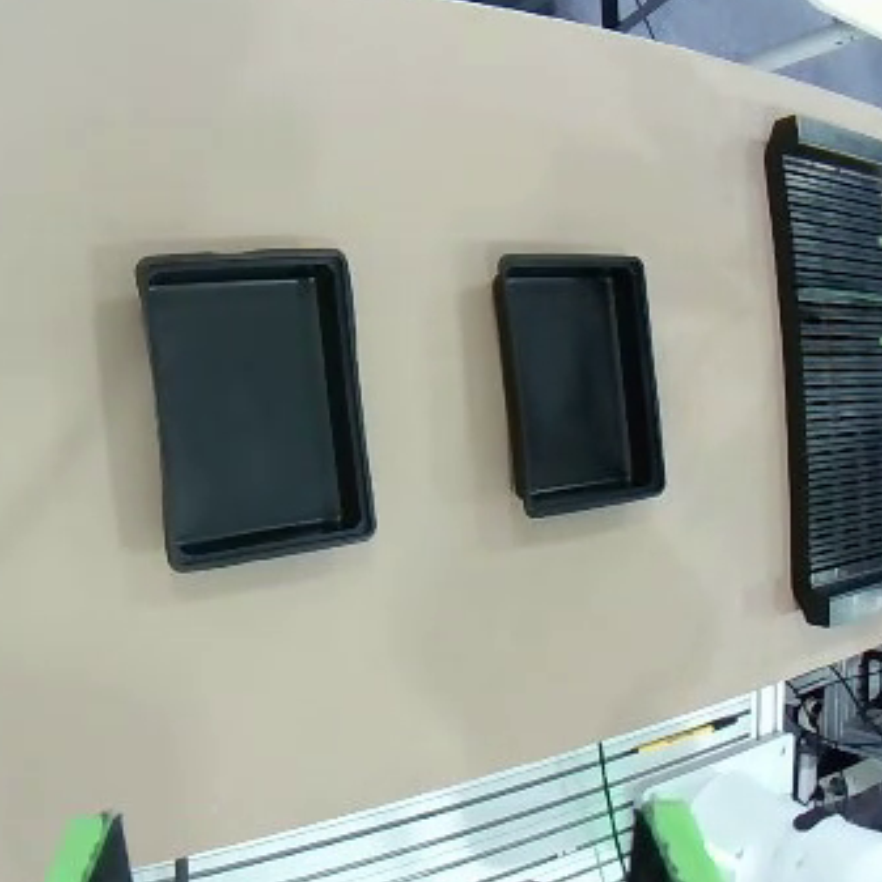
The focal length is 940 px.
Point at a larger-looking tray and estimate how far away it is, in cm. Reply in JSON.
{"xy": [252, 409], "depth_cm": 60.1}
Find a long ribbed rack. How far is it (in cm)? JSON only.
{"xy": [849, 370], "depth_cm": 83.8}
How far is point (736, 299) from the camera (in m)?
0.789
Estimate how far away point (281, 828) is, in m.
0.636
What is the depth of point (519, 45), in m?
0.670
